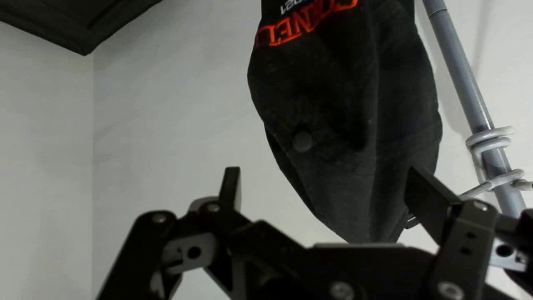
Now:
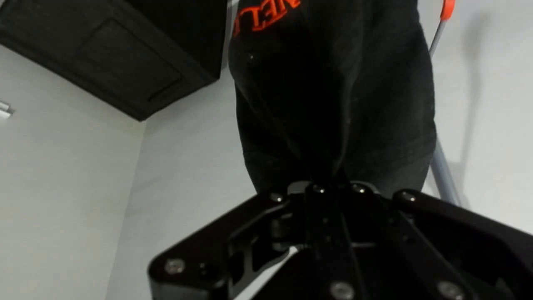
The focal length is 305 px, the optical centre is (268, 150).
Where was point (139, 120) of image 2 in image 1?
[83, 53]
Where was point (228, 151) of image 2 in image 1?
[198, 81]
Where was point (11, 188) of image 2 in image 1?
out of view
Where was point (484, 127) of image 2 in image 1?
[503, 21]
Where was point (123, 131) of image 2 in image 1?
[67, 69]
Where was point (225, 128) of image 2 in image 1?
[190, 54]
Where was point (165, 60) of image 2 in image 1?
out of view
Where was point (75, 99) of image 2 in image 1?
out of view
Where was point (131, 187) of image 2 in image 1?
[92, 133]
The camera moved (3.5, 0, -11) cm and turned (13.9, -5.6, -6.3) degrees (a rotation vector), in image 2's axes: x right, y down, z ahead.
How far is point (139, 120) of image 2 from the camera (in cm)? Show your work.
Match in image 1: (83, 53)
Lens distortion: small
With the camera's turn undone = (83, 53) rotated by (-13.9, 5.6, 6.3) degrees = (136, 117)
Shift in x = 136 − 139 = -3 px, too small to triangulate
Estimated depth ≈ 142.2 cm
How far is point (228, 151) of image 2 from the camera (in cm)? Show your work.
Match in image 1: (198, 81)
Lens distortion: small
With the camera's turn undone = (198, 81) rotated by (-13.9, 5.6, 6.3) degrees = (234, 151)
Shift in x = 234 − 228 = 6 px, too small to triangulate
Estimated depth ≈ 116.5 cm
